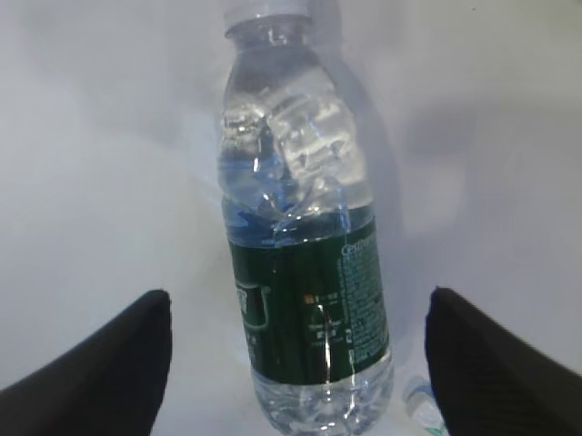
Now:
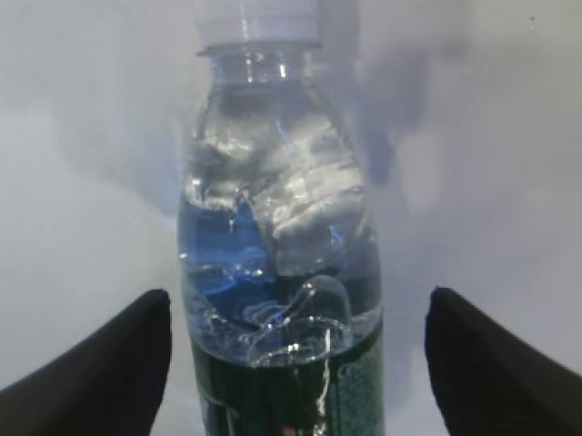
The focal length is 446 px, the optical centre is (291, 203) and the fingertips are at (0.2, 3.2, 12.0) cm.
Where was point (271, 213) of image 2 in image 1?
[284, 131]
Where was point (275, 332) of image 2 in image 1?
[292, 220]
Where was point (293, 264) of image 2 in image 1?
[302, 167]
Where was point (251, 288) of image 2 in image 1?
[273, 189]
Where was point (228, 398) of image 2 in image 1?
[261, 279]
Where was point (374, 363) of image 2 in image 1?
[369, 252]
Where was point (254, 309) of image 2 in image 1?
[276, 203]
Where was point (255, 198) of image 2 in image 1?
[272, 121]
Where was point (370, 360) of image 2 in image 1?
[366, 247]
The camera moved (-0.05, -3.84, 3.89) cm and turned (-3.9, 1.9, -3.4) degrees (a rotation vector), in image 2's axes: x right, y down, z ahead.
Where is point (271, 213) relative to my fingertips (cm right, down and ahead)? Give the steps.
In image 1: (284, 131)
Lens distortion: small
With the camera's turn undone = (284, 131) rotated by (3.9, -1.9, 3.4) degrees = (274, 99)
Parallax in y = 99 − 213 = -114 px
Pixels from centre = 99 − 203 = -104 px
Depth = (focal length × move down − pixels from centre × move ahead) / parallax = (446 × (-3.84) − (-104) × 3.89) / (-114) = (-1712.64 − (-404.56)) / (-114) = -1308.08 / (-114) = 11.5 cm
Right of the camera = (x − centre x) × depth / focal length = (271 − 291) × 11.5 / 446 = -0.5 cm
Down from the camera = (y − centre y) × depth / focal length = (213 − 203) × 11.5 / 446 = 0.3 cm
Offset = (right, down, depth) − fingertips = (-0.5, 0.3, 11.5) − (0.2, 3.2, 12.0) = (-0.7, -2.9, -0.5) cm
Would the fingertips close on that exact spot? no
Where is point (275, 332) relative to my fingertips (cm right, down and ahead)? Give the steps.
In image 1: (292, 220)
Lens distortion: small
With the camera's turn undone = (292, 220) rotated by (3.9, -1.9, 3.4) degrees = (277, 189)
Parallax in y = 189 − 332 = -143 px
Pixels from centre = 189 − 203 = -14 px
Depth = (focal length × move down − pixels from centre × move ahead) / parallax = (446 × (-3.84) − (-14) × 3.89) / (-143) = (-1712.64 − (-54.46)) / (-143) = -1658.18 / (-143) = 11.6 cm
Right of the camera = (x − centre x) × depth / focal length = (275 − 291) × 11.6 / 446 = -0.4 cm
Down from the camera = (y − centre y) × depth / focal length = (332 − 203) × 11.6 / 446 = 3.4 cm
Offset = (right, down, depth) − fingertips = (-0.4, 3.4, 11.6) − (0.2, 3.2, 12.0) = (-0.6, 0.2, -0.4) cm
Would the fingertips close on that exact spot? yes
